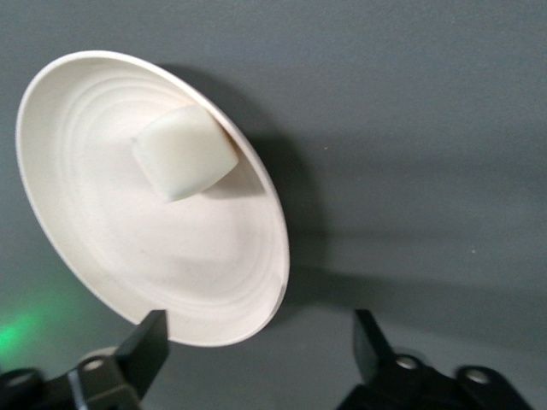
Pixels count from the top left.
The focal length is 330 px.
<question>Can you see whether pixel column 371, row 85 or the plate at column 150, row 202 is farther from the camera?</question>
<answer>The plate at column 150, row 202.</answer>
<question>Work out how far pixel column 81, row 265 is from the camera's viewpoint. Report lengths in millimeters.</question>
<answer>250 mm.</answer>
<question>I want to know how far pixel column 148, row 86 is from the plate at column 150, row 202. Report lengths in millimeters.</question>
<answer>79 mm.</answer>
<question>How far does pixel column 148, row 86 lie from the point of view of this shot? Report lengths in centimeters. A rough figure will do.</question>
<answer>18 cm.</answer>
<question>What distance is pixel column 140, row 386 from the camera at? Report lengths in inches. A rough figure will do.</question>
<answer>5 in.</answer>
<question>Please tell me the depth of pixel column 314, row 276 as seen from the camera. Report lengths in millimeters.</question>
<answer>208 mm.</answer>
